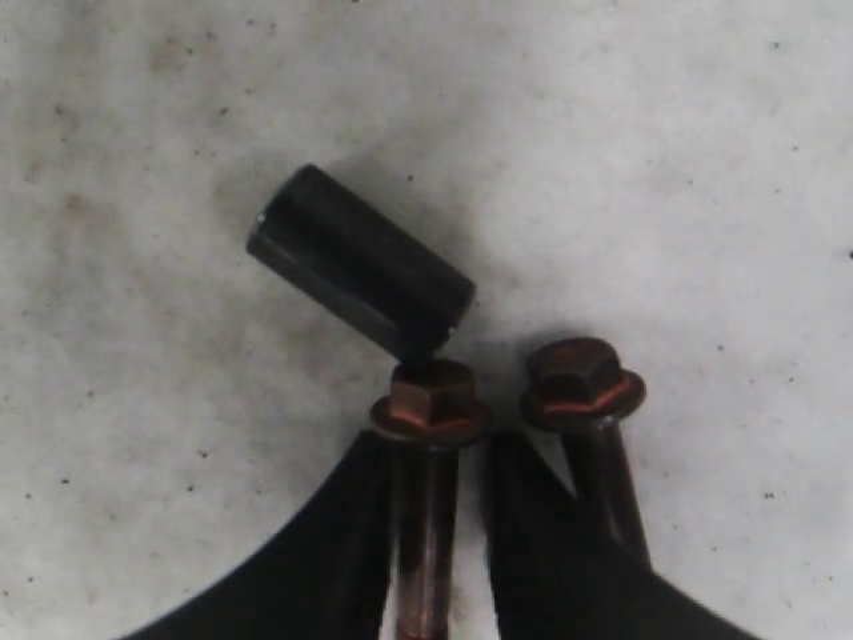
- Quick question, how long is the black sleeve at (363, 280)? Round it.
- 3 cm
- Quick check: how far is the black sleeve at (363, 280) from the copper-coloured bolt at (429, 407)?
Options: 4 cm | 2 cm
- 2 cm
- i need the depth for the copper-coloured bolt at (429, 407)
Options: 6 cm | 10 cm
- 10 cm
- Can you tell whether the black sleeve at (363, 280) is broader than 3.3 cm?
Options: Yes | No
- No
